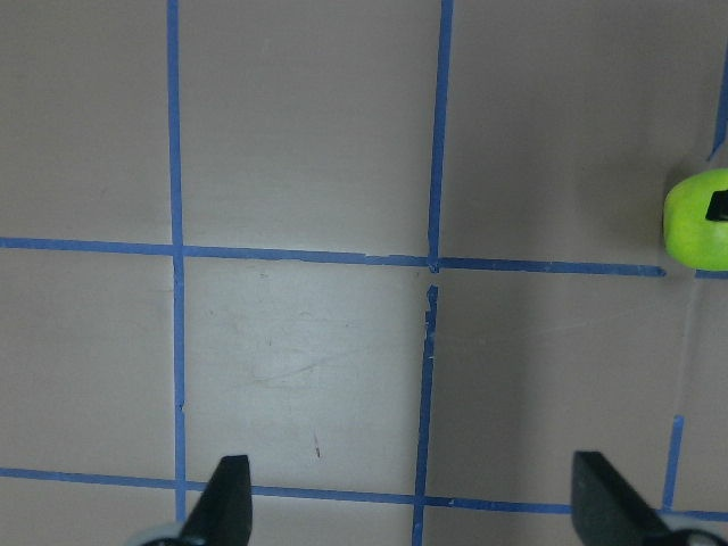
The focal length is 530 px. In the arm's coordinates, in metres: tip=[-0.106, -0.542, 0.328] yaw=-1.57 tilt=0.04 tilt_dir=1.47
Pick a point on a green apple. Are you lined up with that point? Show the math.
Green apple: pixel (696, 233)
Where the gripper would land: (396, 297)
Offset right in the image ~ 0.235 m
Offset up in the image ~ 0.055 m
Image right, in the arm's axes = (cos(yaw), sin(yaw)) = (cos(-1.57), sin(-1.57)) = (0.001, -1.000)
Image up, in the arm's axes = (-sin(yaw), cos(yaw)) = (1.000, 0.001)
Move = offset right * image right + offset up * image up = 0.235 * (0.001, -1.000) + 0.055 * (1.000, 0.001) = (0.055, -0.235) m
Goal = tip + move = (-0.106, -0.542) + (0.055, -0.235) = (-0.051, -0.777) m
Length of the move = sqrt(0.055**2 + (-0.235)**2) = 0.241 m
Lined up (within 0.02 m)? 0.241 >= 0.02, so no
